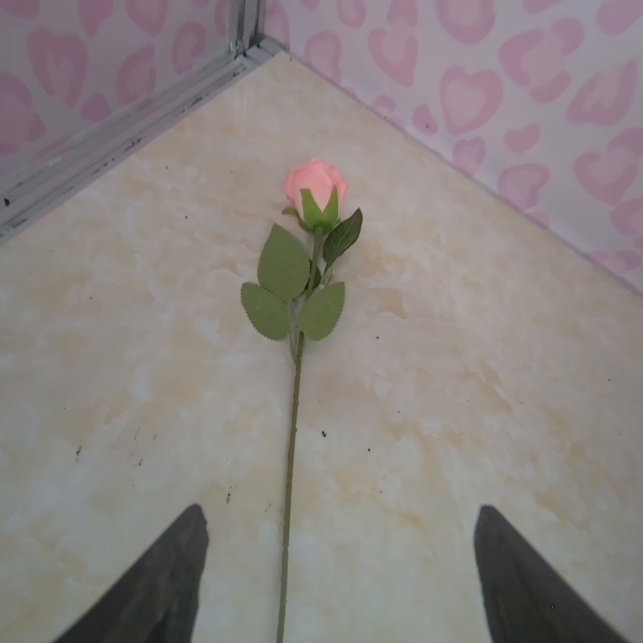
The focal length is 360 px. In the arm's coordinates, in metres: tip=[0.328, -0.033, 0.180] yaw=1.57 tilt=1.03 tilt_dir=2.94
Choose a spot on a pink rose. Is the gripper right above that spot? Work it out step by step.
Pink rose: at (284, 264)
Spot straight below the gripper: (253, 541)
Gap right in the picture ≈ 0.002 m
Gap up in the picture ≈ 0.190 m
Picture right, in the arm's axes = (cos(yaw), sin(yaw)) = (cos(1.57), sin(1.57)) = (0.001, 1.000)
Picture up, in the arm's axes = (-sin(yaw), cos(yaw)) = (-1.000, 0.001)
Move = gap right × picture right + gap up × picture up = 0.002 × (0.001, 1.000) + 0.190 × (-1.000, 0.001) = (-0.190, 0.002) m
Goal = tip + move = (0.328, -0.033) + (-0.190, 0.002) = (0.138, -0.031) m
Distance to move = √((-0.190)² + 0.002²) = 0.190 m
Lined up (within 0.02 m)? 0.190 ≥ 0.02, so no
